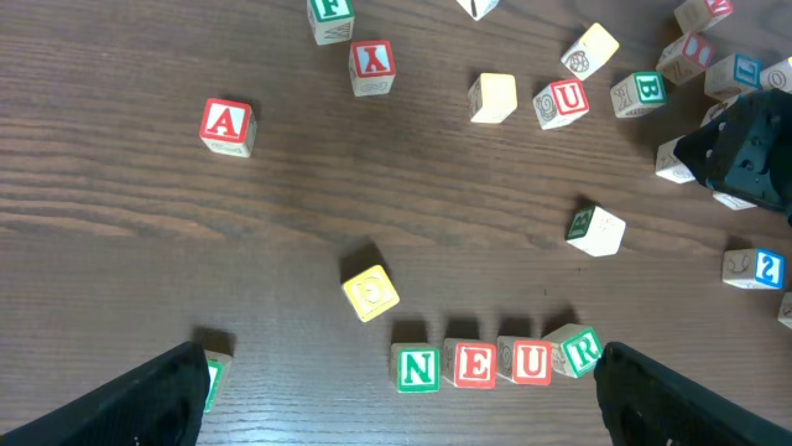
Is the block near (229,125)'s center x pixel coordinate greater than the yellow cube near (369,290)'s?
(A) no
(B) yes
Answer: A
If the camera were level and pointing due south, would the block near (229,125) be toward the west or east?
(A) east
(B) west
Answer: A
